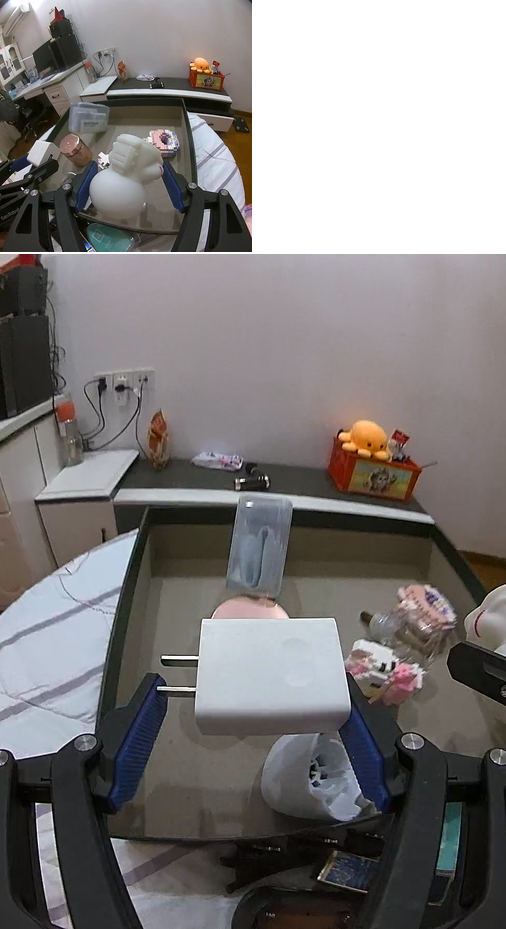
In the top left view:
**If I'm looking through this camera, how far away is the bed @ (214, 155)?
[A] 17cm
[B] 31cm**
A

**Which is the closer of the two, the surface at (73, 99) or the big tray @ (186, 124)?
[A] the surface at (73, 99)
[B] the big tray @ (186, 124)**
B

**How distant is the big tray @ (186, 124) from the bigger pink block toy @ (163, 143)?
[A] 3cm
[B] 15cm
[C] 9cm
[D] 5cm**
D

